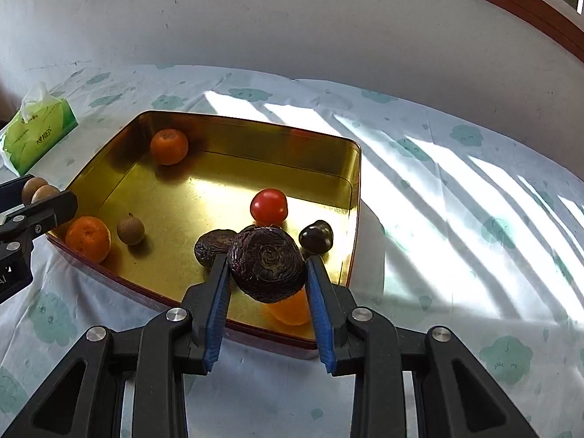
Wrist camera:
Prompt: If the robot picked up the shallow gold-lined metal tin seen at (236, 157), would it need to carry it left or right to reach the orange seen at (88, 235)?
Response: left

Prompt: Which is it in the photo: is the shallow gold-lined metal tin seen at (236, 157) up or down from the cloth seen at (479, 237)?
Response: up

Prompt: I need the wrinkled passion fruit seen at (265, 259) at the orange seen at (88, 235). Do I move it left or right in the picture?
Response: left

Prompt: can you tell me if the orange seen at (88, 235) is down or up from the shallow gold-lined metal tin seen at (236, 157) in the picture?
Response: down

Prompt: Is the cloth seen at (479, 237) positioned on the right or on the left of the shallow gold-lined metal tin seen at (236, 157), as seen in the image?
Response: right

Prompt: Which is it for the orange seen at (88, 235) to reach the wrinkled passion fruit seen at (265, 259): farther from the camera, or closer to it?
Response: closer

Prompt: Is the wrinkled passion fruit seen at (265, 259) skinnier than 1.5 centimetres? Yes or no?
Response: no

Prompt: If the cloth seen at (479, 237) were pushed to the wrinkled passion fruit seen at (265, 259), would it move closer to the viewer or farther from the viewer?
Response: closer

